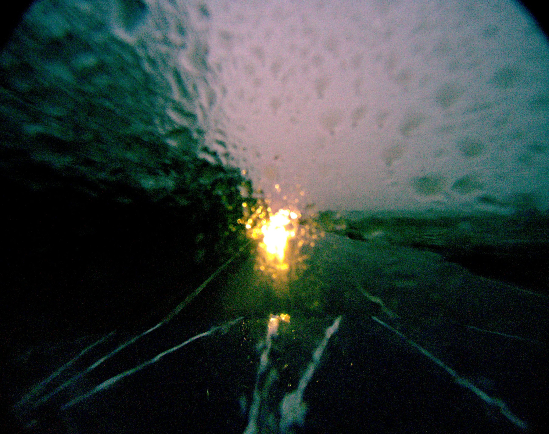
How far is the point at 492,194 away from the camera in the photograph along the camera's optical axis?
26.2 ft

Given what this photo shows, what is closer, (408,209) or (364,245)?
(408,209)

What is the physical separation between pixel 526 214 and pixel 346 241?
7.86 m

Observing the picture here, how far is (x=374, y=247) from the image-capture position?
35.2 feet

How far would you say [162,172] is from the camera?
36.9 feet

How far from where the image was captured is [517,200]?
7515 millimetres

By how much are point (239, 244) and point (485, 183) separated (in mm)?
12861

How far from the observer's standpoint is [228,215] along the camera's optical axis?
37.0m

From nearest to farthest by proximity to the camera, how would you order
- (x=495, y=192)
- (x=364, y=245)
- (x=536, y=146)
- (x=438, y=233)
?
1. (x=536, y=146)
2. (x=495, y=192)
3. (x=364, y=245)
4. (x=438, y=233)

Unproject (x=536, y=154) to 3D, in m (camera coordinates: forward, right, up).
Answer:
(6.97, 9.42, 2.34)

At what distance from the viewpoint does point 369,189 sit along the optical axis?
238 centimetres

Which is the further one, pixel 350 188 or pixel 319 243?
pixel 319 243

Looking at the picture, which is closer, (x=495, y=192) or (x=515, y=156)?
(x=515, y=156)

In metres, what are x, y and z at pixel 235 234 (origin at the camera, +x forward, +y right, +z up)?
(22.88, -4.73, -1.79)

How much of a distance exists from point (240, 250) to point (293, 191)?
25.9 feet

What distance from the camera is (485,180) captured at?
8.13 metres

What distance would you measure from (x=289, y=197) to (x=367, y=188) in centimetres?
104

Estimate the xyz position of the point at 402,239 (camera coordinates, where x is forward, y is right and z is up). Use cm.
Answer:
(2126, 1394, -229)

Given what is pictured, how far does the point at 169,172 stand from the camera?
11.6 m

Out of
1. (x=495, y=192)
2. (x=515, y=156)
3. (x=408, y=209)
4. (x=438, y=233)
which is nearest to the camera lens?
(x=408, y=209)

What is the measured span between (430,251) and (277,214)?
12.7 m

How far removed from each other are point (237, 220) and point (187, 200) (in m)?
20.6

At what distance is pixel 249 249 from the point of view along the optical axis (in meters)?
10.1
